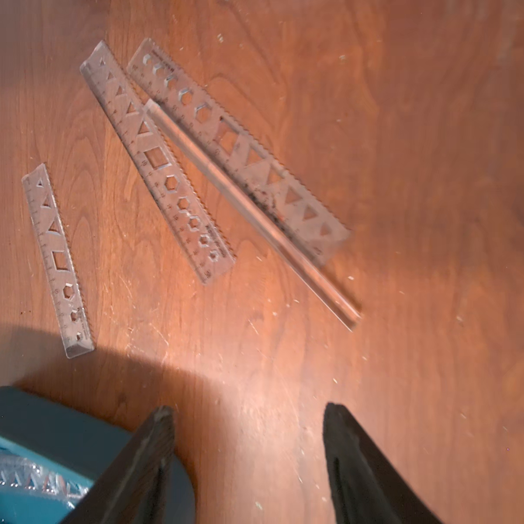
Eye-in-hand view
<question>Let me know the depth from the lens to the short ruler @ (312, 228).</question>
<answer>About 0.196 m.</answer>
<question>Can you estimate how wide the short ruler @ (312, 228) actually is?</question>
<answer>About 0.030 m.</answer>
